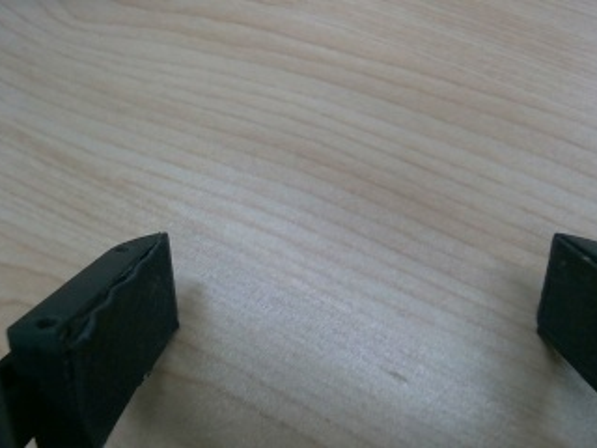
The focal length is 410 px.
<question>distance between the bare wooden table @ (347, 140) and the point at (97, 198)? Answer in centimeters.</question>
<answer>Approx. 7.2 centimeters</answer>
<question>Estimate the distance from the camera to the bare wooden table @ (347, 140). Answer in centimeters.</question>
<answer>Approx. 11.9 centimeters</answer>
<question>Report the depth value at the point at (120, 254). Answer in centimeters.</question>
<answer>Approx. 7.3 centimeters</answer>
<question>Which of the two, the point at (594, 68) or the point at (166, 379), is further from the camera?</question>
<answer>The point at (594, 68)</answer>
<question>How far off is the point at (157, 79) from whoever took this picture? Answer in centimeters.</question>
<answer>Approx. 13.5 centimeters</answer>
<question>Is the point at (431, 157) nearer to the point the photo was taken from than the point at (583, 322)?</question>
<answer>No</answer>
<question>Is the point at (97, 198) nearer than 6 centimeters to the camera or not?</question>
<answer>No</answer>
